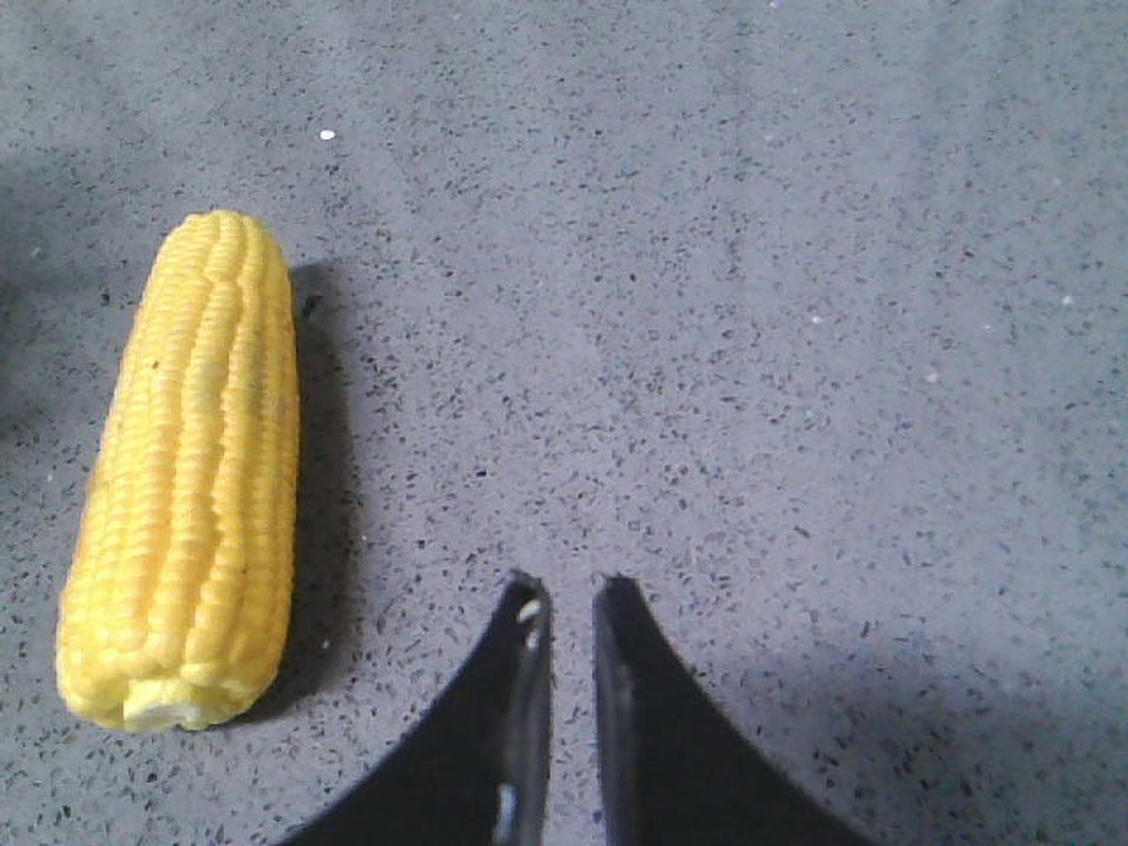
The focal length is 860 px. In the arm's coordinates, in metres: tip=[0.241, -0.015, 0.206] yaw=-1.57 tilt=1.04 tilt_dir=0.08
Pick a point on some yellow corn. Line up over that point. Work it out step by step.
Yellow corn: at (173, 608)
Spot straight below the gripper: (639, 815)
Offset right in the image ≈ -0.091 m
Offset up in the image ≈ 0.035 m
Image right, in the arm's axes = (cos(yaw), sin(yaw)) = (cos(-1.57), sin(-1.57)) = (0.001, -1.000)
Image up, in the arm's axes = (-sin(yaw), cos(yaw)) = (1.000, 0.001)
Move = offset right × image right + offset up × image up = -0.091 × (0.001, -1.000) + 0.035 × (1.000, 0.001) = (0.035, 0.091) m
Target = tip + move = (0.241, -0.015) + (0.035, 0.091) = (0.276, 0.076) m
Distance to move = √(0.035² + 0.091²) = 0.097 m
Lined up before the move (within 0.02 m)? 0.097 ≥ 0.02, so no
